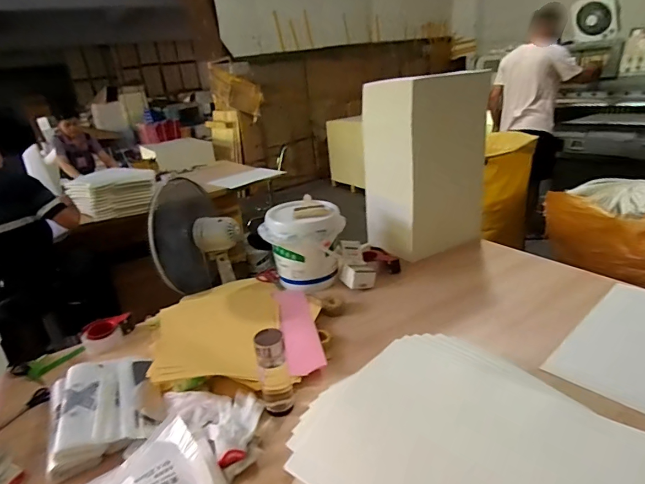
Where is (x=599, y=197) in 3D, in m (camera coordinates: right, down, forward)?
(1.234, -0.198, 1.865)

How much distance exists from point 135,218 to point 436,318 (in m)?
1.640

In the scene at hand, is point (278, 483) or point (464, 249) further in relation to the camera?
point (464, 249)

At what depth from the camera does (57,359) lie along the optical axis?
1082 millimetres

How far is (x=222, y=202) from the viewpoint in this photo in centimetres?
268.4

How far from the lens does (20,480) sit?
2.465 feet

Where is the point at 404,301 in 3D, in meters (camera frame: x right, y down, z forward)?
(0.249, 0.182, 1.242)

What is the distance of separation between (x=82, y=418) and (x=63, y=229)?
139.1cm

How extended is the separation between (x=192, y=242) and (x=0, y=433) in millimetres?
726

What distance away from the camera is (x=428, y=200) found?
1424 mm

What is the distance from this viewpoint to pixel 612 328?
3.423 ft

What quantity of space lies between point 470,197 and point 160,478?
4.247 ft

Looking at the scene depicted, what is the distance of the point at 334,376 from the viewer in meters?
0.966

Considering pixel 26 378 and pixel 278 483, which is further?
pixel 26 378

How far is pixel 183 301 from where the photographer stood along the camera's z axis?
51.26 inches

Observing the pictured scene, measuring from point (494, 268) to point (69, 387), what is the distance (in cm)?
128.1

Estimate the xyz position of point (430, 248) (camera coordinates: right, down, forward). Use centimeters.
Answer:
(39.5, 2.6, 150.2)

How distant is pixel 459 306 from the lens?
1.210 metres

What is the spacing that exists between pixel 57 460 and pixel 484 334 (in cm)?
100.0

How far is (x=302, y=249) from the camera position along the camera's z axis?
1.272 m

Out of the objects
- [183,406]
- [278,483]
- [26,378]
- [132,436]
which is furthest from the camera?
[26,378]

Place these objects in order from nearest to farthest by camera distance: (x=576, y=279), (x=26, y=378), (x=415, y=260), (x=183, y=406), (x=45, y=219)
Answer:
(x=183, y=406) → (x=26, y=378) → (x=576, y=279) → (x=415, y=260) → (x=45, y=219)

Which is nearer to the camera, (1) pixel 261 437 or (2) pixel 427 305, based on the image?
(1) pixel 261 437
